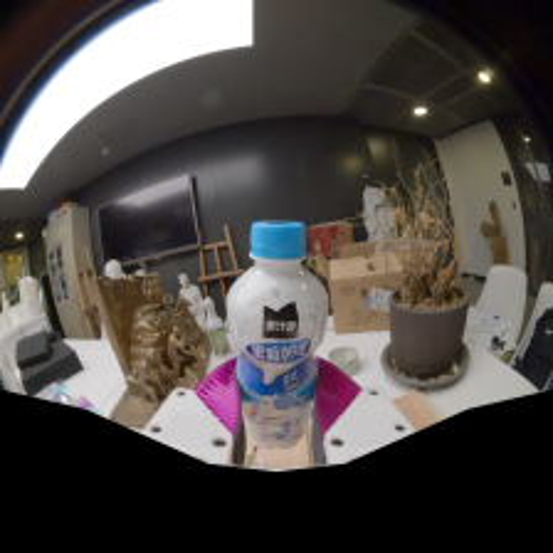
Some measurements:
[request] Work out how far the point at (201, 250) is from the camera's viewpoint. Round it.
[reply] 92 inches
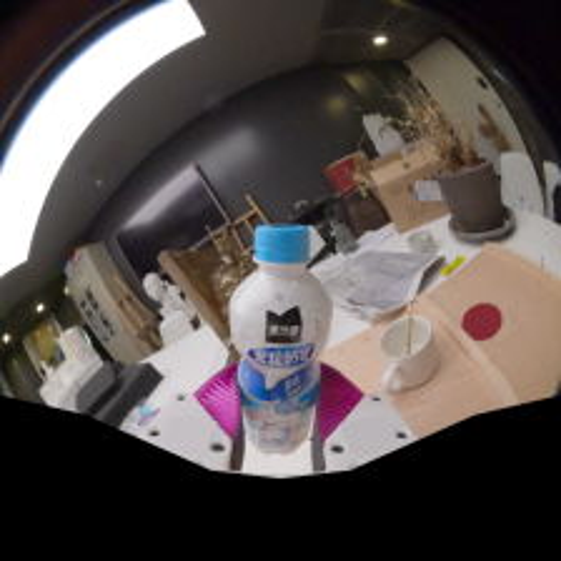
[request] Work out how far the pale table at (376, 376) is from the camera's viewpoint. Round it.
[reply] 13 inches
